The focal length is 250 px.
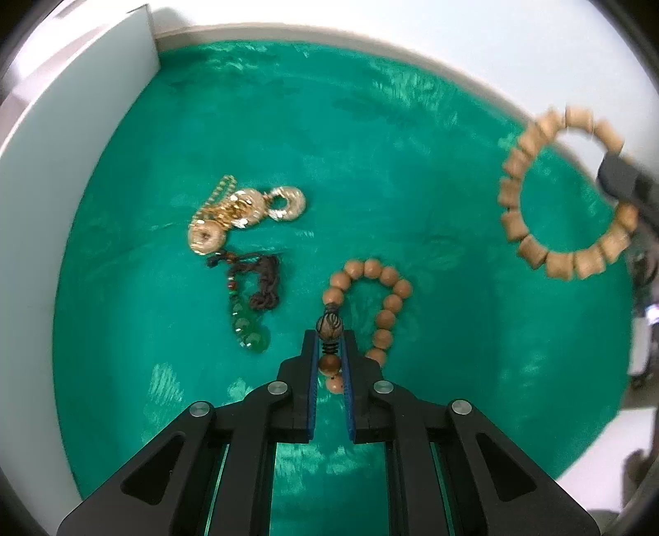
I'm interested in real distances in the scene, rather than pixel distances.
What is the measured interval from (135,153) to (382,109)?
0.718ft

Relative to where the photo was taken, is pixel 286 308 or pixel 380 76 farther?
pixel 380 76

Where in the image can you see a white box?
(62, 137)

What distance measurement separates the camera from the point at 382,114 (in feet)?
0.64

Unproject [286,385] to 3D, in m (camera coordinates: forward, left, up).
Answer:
(0.080, 0.014, -0.038)

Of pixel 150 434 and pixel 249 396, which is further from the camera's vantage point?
pixel 150 434

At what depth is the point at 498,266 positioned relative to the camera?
0.17m

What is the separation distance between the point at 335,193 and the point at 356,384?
122 mm

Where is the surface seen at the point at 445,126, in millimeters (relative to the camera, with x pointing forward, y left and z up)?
(206, -119, 148)

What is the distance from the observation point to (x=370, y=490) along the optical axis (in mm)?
116

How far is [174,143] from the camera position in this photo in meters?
0.15

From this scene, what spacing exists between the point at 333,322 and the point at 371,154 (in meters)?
0.13

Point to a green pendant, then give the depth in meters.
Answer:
(251,305), 0.134 meters

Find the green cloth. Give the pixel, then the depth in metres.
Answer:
(370, 144), 0.180 metres

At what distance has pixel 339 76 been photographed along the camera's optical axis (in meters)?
0.20

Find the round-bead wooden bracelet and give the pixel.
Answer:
[385, 296]

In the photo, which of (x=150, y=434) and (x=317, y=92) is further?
(x=317, y=92)

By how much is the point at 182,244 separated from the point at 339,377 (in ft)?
0.39

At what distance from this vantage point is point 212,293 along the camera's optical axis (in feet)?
0.44

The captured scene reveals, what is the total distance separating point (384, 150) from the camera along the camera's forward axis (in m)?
0.18

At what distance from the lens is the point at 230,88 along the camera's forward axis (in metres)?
0.18
